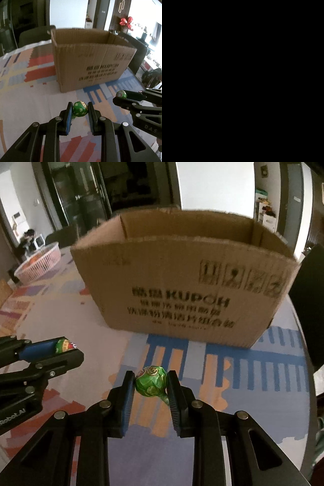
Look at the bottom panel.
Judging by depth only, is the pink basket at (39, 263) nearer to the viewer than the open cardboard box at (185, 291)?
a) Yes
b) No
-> b
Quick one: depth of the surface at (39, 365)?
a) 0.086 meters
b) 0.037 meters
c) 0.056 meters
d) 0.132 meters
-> a
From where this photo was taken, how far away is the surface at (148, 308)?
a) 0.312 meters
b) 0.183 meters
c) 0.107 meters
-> b
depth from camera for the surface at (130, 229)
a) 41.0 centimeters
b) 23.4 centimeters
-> b
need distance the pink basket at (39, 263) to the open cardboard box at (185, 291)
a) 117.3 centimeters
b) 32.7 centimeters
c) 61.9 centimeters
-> c
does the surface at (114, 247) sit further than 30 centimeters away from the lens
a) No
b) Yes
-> a
